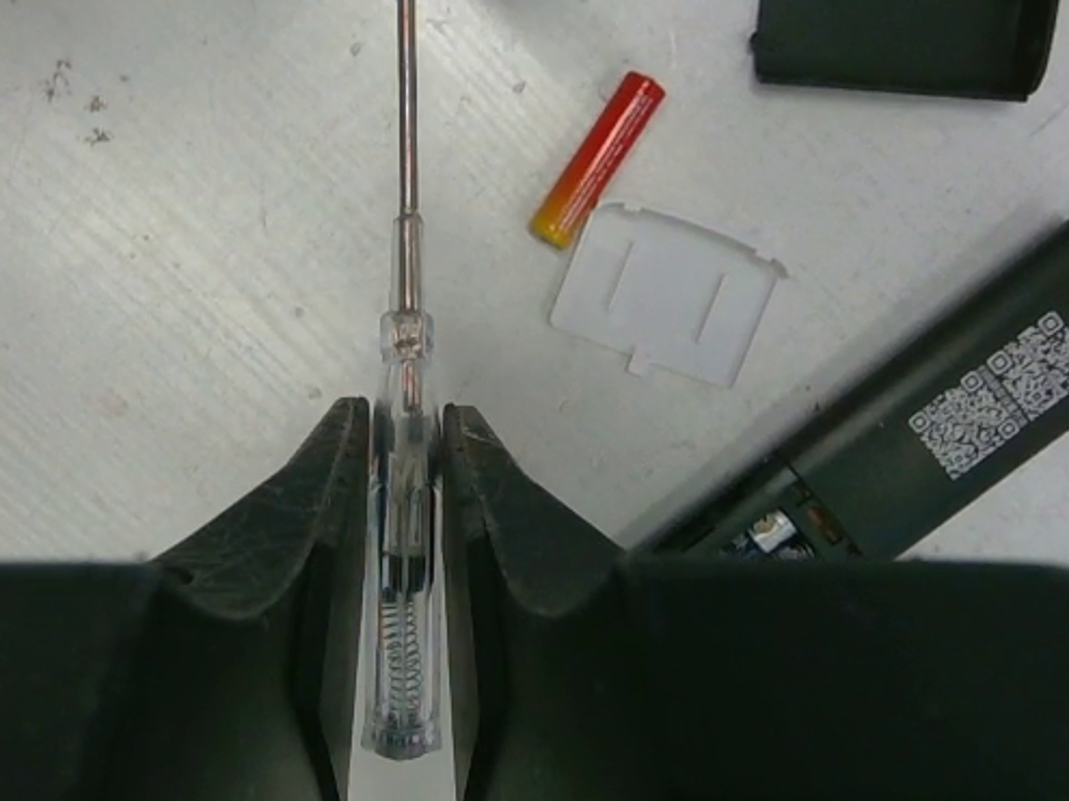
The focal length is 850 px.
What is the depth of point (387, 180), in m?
0.20
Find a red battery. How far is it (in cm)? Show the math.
Position in the image: (610, 141)
Edges: (544, 241), (650, 78)
Apparent span = sqrt((650 - 544)^2 + (241 - 78)^2) = 194 px
True span ≈ 4.3 cm
Depth = focal length * true span / apparent span = 850 * 4.3 / 194 = 18.8 cm
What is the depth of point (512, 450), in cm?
21.3
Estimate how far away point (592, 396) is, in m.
0.21
